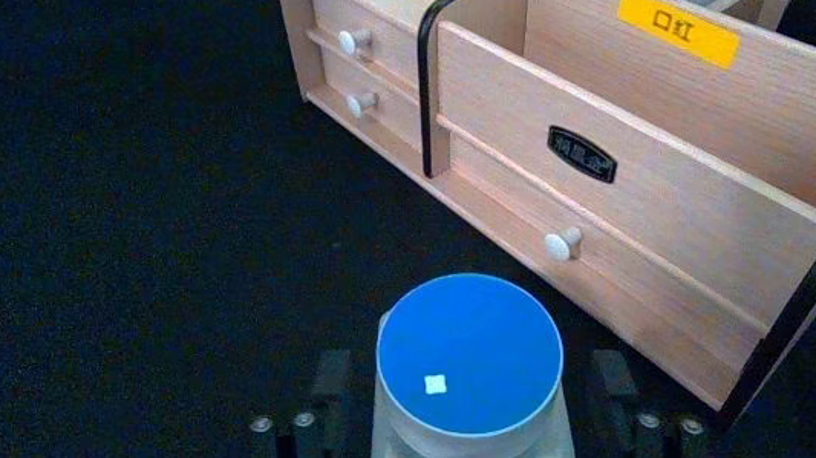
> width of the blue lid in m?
Around 0.053 metres
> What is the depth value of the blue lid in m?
Around 0.172 metres
